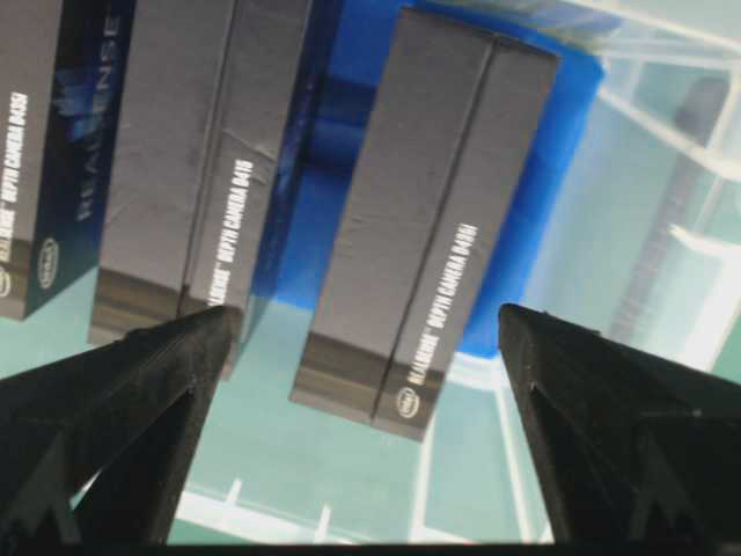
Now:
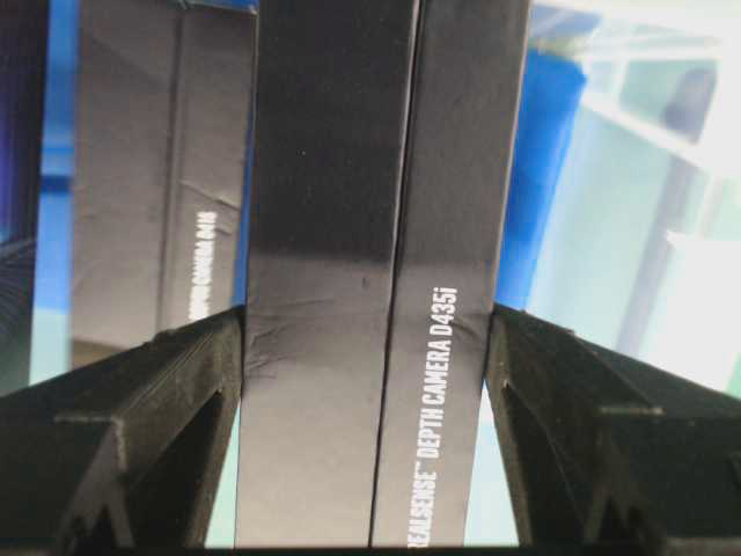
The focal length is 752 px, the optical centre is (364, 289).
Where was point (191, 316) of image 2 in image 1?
[219, 257]
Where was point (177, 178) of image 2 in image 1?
[220, 126]
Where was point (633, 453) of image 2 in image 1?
on the gripper
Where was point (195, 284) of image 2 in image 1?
[226, 227]
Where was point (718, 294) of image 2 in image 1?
[709, 280]
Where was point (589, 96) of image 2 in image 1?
[606, 90]
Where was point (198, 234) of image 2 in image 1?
[234, 181]
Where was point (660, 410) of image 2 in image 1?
on the gripper
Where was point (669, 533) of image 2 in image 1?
on the gripper
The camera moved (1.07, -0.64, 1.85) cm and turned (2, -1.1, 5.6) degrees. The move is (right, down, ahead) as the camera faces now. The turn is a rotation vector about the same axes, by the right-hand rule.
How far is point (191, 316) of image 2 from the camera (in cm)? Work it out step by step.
In image 1: (219, 257)
Lens distortion: small
Corrected for the turn = (219, 257) rotated by (-2, 1.1, -5.6) degrees = (233, 297)
Parallax in x = 233 − 191 = 42 px
Pixels from centre = 233 − 364 = -131 px
Depth = (focal length × move right − pixels from centre × move ahead) ÷ parallax = (752 × 1.07 − (-131) × 1.85) ÷ 42 = (804.64 − (-242.35)) ÷ 42 = 1046.99 ÷ 42 = 24.9 cm
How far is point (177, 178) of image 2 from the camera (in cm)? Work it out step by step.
In image 1: (220, 126)
Lens distortion: small
Corrected for the turn = (220, 126) rotated by (-2, 1.1, -5.6) degrees = (222, 168)
Parallax in x = 222 − 177 = 45 px
Pixels from centre = 222 − 364 = -142 px
Depth = (focal length × move right − pixels from centre × move ahead) ÷ parallax = (752 × 1.07 − (-142) × 1.85) ÷ 45 = (804.64 − (-262.7)) ÷ 45 = 1067.34 ÷ 45 = 23.7 cm
